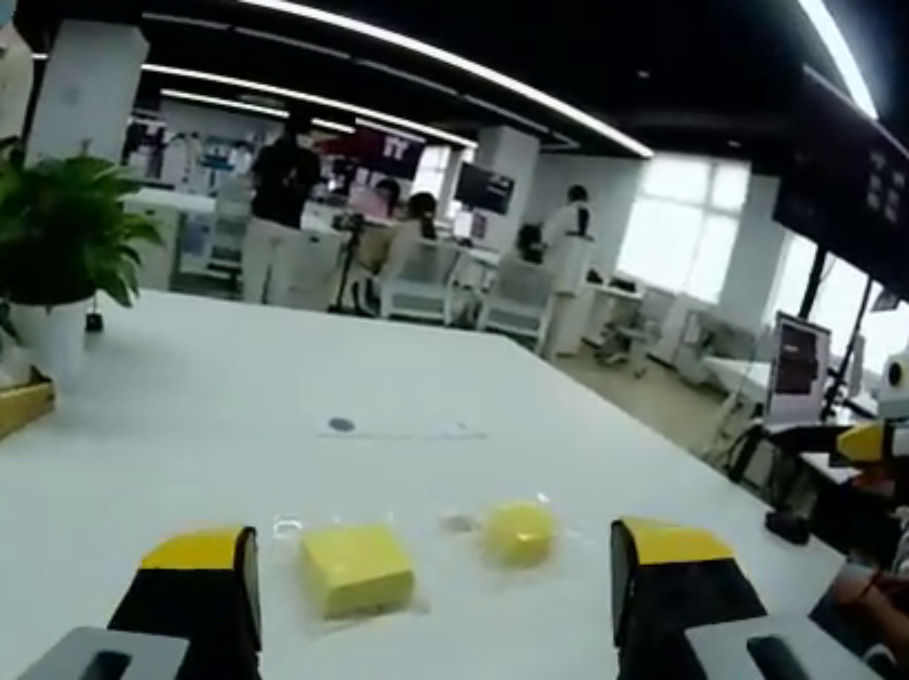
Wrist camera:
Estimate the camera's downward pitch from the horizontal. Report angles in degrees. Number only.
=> 15
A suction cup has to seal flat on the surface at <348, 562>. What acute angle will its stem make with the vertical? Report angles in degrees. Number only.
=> 1
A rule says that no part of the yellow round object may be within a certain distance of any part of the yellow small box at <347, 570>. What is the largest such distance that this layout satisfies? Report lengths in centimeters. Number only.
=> 13
